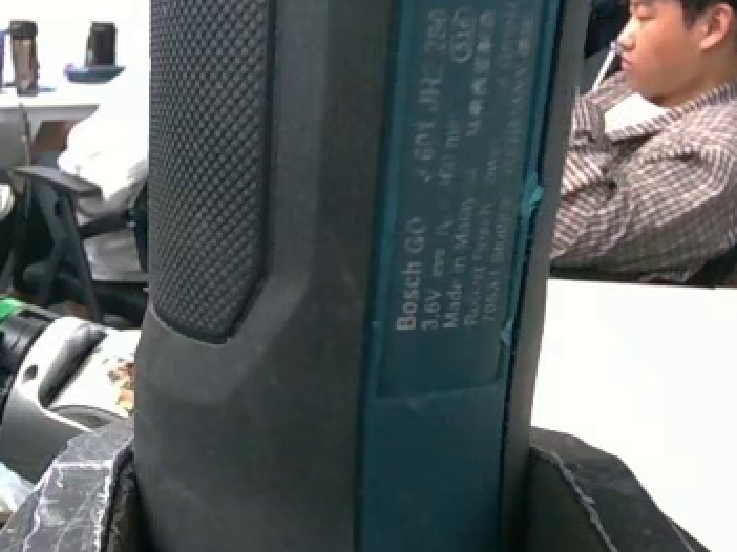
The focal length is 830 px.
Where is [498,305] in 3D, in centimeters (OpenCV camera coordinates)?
(1.0, 0.2, 6.6)

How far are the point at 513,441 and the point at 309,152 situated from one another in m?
0.031

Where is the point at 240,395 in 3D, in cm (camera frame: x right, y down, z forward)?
(-1.0, 0.9, 6.4)

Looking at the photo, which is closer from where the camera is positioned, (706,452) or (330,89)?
(330,89)

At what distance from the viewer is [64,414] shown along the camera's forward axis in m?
0.249

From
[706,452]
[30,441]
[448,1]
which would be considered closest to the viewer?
[448,1]

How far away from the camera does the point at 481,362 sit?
0.218 feet

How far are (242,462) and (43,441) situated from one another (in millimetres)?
210

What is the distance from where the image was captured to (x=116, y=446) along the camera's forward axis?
0.079 metres

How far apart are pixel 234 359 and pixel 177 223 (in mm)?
12

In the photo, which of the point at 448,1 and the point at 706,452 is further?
the point at 706,452

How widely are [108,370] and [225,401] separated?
0.208m

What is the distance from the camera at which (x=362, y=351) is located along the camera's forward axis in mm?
62

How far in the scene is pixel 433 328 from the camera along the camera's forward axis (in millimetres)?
63

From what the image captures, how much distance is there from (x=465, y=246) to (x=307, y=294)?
0.040 feet

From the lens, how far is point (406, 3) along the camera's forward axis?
0.191ft

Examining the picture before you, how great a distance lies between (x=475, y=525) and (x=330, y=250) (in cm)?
2.8

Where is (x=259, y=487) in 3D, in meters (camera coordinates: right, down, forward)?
(-0.009, 0.017, 0.065)

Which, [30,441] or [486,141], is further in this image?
[30,441]

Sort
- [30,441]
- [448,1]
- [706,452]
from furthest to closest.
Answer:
[706,452]
[30,441]
[448,1]

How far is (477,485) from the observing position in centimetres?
7.0

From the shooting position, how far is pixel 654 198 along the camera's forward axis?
1066 mm

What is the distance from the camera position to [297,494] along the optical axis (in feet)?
0.212
